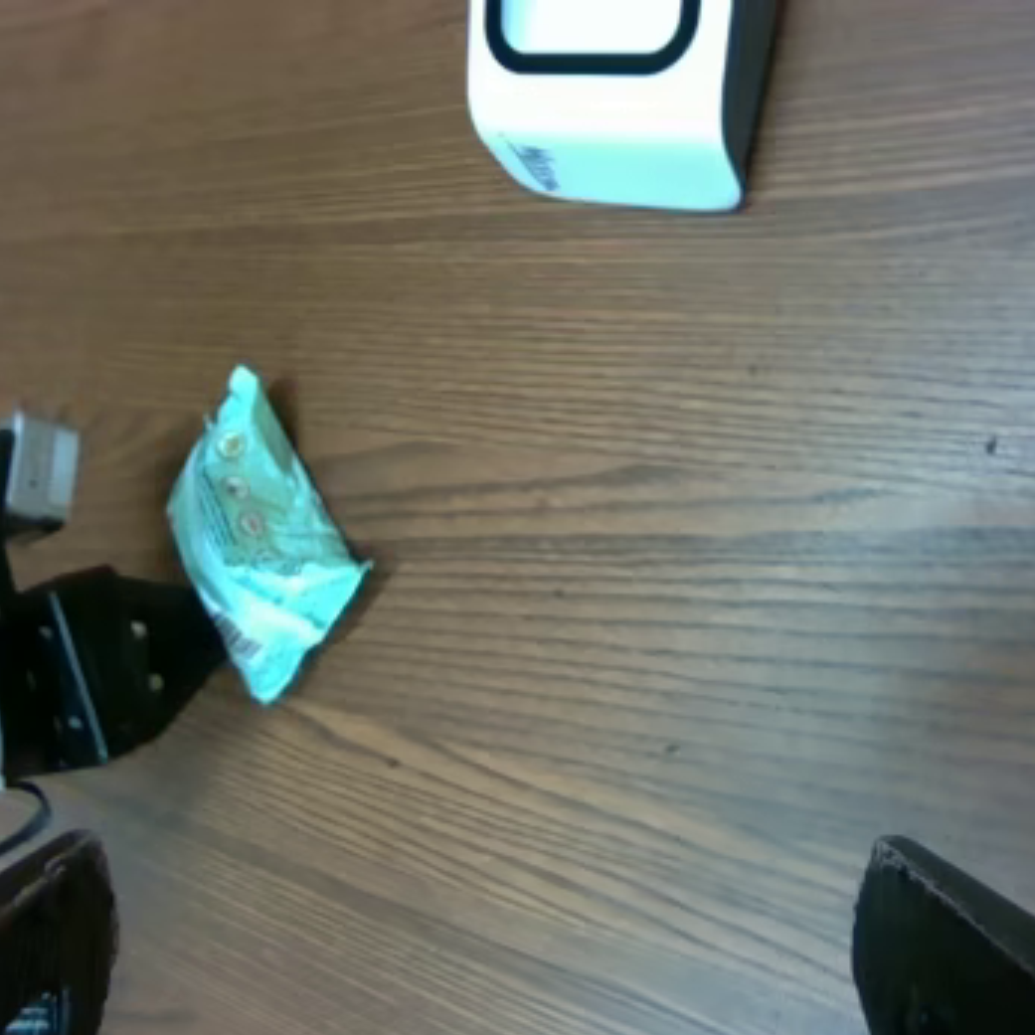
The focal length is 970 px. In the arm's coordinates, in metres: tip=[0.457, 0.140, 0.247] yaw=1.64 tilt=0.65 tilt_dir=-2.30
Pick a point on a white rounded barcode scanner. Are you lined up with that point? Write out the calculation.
White rounded barcode scanner: pixel (618, 85)
Going straight down, the gripper lands at: (846, 656)
Gap right in the image ≈ -0.056 m
Gap up in the image ≈ 0.177 m
Image right, in the arm's axes = (cos(yaw), sin(yaw)) = (cos(1.64), sin(1.64)) = (-0.069, 0.998)
Image up, in the arm's axes = (-sin(yaw), cos(yaw)) = (-0.998, -0.069)
Move = gap right × image right + gap up × image up = -0.056 × (-0.069, 0.998) + 0.177 × (-0.998, -0.069) = (-0.173, -0.068) m
New position = tip + move = (0.457, 0.140) + (-0.173, -0.068) = (0.284, 0.072) m
Length of the move = √((-0.173)² + (-0.068)²) = 0.186 m
Lined up (within 0.02 m)? 0.186 ≥ 0.02, so no
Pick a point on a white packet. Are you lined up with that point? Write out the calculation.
White packet: pixel (272, 571)
Going straight down, the gripper lands at: (846, 656)
Gap right in the image ≈ -0.227 m
Gap up in the image ≈ 0.026 m
Image right, in the arm's axes = (cos(yaw), sin(yaw)) = (cos(1.64), sin(1.64)) = (-0.069, 0.998)
Image up, in the arm's axes = (-sin(yaw), cos(yaw)) = (-0.998, -0.069)
Move = gap right × image right + gap up × image up = -0.227 × (-0.069, 0.998) + 0.026 × (-0.998, -0.069) = (-0.010, -0.228) m
New position = tip + move = (0.457, 0.140) + (-0.010, -0.228) = (0.447, -0.088) m
Length of the move = √((-0.010)² + (-0.228)²) = 0.228 m
Lined up (within 0.02 m)? 0.228 ≥ 0.02, so no
